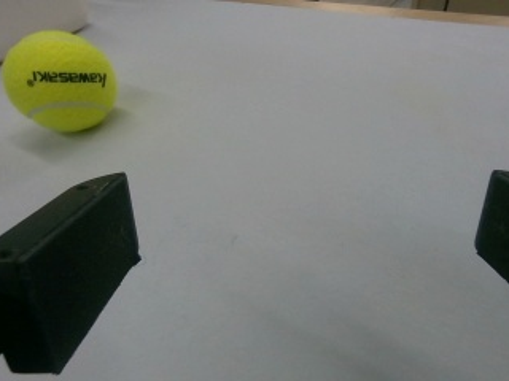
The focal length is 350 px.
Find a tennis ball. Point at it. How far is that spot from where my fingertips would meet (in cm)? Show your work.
Where the fingertips would meet: pixel (308, 216), depth ≈ 11.2 cm
Tennis ball: pixel (59, 83), depth ≈ 21.3 cm
Ahead = object depth - fingertip depth = 21.3 - 11.2 = 10.1 cm
Right of the fingertips ≈ -14.6 cm
Down from the fingertips ≈ -7.6 cm
Straight-line distance = √(ahead² + right² + down²) = √(10.1² + (-14.6)² + (-7.6)²) = 19.3 cm
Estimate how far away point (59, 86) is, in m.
0.214
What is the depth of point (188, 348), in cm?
13.0
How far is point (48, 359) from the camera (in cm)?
6.0
